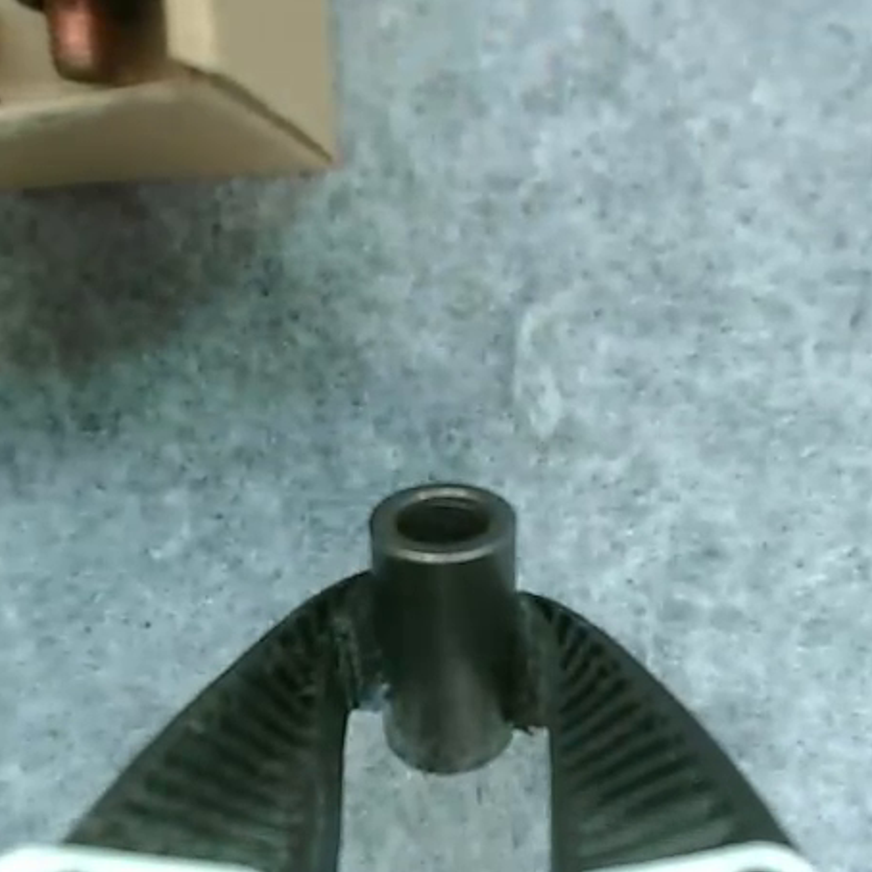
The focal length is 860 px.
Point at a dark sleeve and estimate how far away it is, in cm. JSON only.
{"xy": [442, 644], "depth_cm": 11.0}
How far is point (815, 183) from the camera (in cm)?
13.3
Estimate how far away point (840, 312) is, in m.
0.135
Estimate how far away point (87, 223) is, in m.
0.146
